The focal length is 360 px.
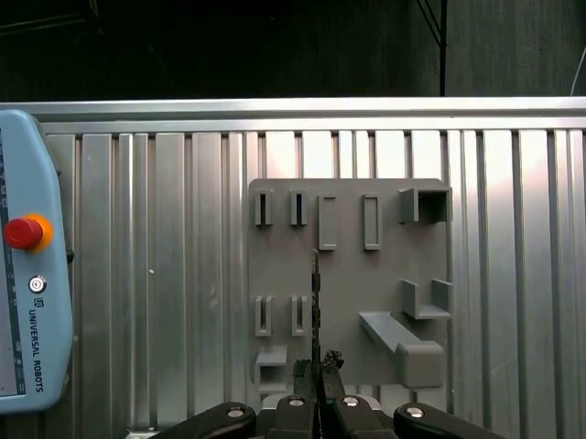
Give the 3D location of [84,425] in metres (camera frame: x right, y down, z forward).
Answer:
(-0.219, 0.213, 0.379)

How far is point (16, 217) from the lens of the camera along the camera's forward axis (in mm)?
339

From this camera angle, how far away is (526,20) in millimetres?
1231

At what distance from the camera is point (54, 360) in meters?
0.342

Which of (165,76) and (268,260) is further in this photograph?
(165,76)

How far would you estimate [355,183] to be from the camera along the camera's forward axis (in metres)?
0.379

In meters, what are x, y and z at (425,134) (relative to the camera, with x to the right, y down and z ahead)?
(0.144, -0.097, 0.390)

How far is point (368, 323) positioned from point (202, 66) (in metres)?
1.105

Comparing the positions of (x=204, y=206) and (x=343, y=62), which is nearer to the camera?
(x=204, y=206)

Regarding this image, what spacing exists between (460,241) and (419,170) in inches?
3.45

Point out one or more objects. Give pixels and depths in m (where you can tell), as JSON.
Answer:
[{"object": "ram", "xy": [316, 298]}, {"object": "holder plate", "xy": [352, 273], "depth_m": 0.377}, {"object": "red stop button", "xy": [23, 233], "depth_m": 0.323}]

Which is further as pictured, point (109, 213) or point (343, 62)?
point (343, 62)

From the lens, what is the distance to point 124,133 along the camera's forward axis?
38.6 centimetres

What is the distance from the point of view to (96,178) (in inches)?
15.08

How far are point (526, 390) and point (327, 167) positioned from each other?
319mm

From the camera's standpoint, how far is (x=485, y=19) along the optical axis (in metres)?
1.225

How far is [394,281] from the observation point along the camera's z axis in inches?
14.87

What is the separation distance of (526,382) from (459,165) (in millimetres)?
244
